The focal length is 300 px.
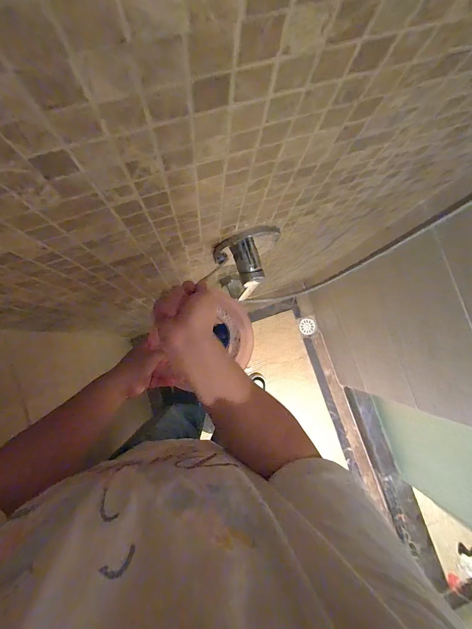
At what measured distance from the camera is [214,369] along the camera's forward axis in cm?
40.5

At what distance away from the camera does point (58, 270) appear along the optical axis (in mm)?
380

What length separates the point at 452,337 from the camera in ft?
2.409

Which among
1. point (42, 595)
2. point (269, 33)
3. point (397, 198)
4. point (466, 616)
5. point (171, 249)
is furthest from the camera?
point (466, 616)

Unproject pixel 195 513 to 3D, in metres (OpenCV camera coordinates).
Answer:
(-0.033, 0.165, 0.246)

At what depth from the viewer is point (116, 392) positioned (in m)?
0.508

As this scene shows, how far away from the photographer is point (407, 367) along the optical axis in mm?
961

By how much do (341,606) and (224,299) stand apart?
479 millimetres

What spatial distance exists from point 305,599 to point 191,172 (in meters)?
0.332

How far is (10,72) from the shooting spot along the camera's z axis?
14.0 cm

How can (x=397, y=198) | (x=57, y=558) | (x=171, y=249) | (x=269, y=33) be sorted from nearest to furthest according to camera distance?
1. (x=269, y=33)
2. (x=57, y=558)
3. (x=171, y=249)
4. (x=397, y=198)

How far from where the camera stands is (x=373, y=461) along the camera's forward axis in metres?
1.498

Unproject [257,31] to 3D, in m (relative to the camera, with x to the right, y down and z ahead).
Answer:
(0.011, -0.149, 0.157)

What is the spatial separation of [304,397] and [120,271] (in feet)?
4.267

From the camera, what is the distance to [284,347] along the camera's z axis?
151.8 cm

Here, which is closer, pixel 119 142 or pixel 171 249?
pixel 119 142

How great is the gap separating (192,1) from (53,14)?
59 mm

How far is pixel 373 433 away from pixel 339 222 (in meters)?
1.213

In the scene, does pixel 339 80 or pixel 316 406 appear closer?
pixel 339 80

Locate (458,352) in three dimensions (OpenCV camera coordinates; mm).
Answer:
(542, 94, 725)

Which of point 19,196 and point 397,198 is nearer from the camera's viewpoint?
point 19,196

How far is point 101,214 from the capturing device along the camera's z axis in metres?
0.288

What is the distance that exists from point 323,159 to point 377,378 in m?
1.052
